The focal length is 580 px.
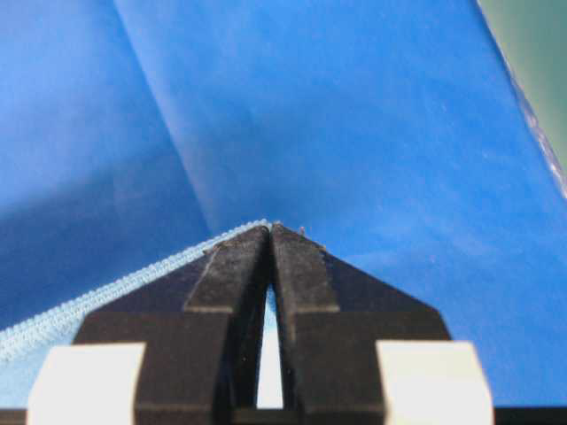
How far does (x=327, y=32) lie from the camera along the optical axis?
286 millimetres

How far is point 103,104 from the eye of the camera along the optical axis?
0.265 metres

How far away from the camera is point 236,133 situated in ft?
0.888

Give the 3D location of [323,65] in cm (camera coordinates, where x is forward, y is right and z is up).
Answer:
(28.2, 2.2, 7.6)

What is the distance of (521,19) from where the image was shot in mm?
304

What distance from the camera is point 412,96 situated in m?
0.285

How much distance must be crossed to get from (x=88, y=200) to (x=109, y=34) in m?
0.080

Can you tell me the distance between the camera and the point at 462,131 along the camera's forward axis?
285mm

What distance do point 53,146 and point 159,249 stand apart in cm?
6.7

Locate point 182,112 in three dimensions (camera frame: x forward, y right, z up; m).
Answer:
(0.269, -0.046, 0.050)

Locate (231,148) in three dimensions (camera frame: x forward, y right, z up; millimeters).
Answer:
(269, -23, 34)

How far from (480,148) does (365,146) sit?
0.192ft

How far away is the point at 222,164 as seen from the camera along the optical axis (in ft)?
0.877

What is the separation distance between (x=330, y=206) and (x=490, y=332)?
3.68 inches

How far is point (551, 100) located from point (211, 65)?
174 millimetres

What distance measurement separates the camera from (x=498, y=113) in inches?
11.42

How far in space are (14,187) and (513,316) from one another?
0.768 feet

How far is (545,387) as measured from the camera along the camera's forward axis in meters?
0.264
